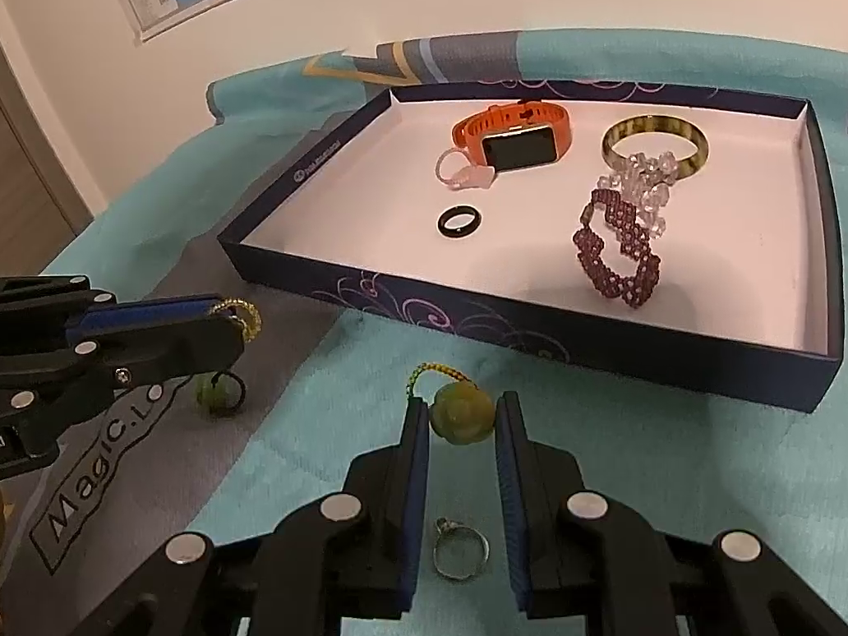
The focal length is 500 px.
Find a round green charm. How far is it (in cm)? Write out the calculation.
Position in the image: (462, 415)
Endpoints: (462, 381), (462, 444)
Size in the image = 444 − 381 = 63 px
Real size ≈ 1.7 cm
Depth = focal length × real size ÷ size in the image = 500 × 1.7 ÷ 63 = 13.5 cm
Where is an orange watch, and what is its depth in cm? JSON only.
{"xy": [526, 133], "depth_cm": 27.2}
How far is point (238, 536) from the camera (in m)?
0.162
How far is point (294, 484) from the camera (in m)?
0.176
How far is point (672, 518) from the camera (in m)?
0.133
